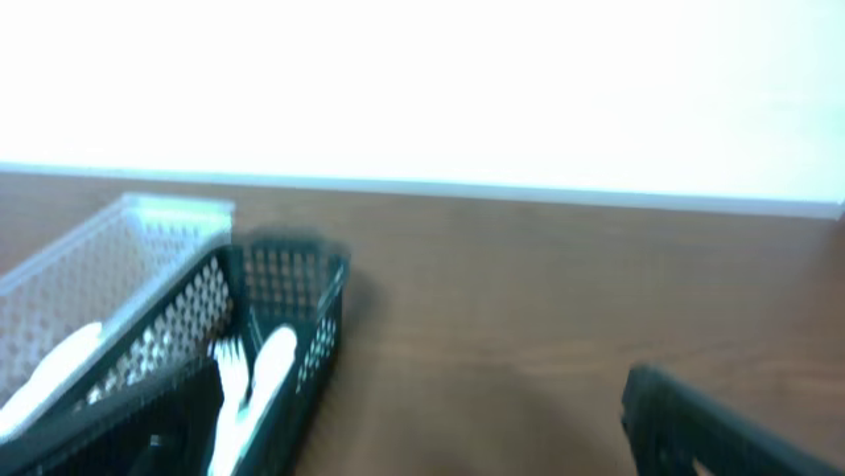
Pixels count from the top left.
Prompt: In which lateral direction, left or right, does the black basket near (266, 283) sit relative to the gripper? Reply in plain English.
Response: Left, that's it.

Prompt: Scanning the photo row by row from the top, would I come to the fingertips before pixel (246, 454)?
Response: Yes.

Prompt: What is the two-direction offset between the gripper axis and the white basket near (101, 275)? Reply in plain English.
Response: You'd move 29.8 centimeters left and 12.6 centimeters down.

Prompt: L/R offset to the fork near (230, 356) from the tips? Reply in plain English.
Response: I'd say 16.0 centimeters left.

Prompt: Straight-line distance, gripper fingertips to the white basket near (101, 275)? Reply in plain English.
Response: My estimate: 42.1 centimeters.

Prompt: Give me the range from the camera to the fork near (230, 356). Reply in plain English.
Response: Roughly 36.0 centimeters from the viewpoint.

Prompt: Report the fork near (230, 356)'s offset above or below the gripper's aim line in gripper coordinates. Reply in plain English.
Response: The up/down offset of the fork near (230, 356) from the tool axis, in the gripper's own frame, is 17.0 centimeters down.

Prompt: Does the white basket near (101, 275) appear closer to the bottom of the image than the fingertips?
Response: No.

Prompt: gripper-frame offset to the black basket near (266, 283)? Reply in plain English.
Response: Move the gripper 14.4 centimeters left, 13.4 centimeters down and 27.1 centimeters forward.

